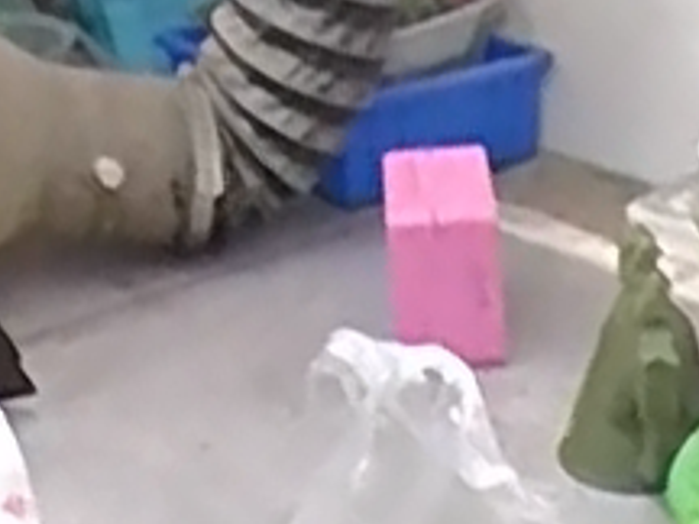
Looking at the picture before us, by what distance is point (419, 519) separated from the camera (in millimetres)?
644

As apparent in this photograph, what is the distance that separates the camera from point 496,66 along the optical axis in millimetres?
1243

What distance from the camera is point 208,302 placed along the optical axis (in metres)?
1.114

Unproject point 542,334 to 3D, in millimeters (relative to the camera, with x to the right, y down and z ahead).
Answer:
(105, 40, 1025)

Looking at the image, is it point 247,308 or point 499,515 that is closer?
point 499,515

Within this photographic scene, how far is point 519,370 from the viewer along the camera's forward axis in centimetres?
98.9

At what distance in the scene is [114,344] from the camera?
42.27 inches

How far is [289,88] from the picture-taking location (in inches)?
43.22

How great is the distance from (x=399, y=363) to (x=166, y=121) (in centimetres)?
45.9

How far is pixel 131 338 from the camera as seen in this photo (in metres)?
1.078

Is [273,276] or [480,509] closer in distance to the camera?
[480,509]

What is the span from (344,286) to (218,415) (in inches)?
6.38

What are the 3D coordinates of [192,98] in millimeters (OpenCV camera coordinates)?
(-92, -96, 1119)

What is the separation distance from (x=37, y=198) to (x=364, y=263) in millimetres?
202

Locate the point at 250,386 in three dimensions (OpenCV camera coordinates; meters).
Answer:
(-0.053, 0.068, 1.025)

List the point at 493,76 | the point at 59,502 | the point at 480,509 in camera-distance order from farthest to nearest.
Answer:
the point at 493,76, the point at 59,502, the point at 480,509

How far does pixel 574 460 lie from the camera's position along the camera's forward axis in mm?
886

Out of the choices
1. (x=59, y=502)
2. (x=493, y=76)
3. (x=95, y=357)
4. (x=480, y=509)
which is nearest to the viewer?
(x=480, y=509)

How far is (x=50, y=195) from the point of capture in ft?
3.596

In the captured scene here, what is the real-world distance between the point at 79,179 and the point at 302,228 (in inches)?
6.34

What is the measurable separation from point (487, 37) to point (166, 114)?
0.862 ft

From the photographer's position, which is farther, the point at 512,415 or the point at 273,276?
the point at 273,276

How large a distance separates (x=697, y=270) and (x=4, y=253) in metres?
0.398
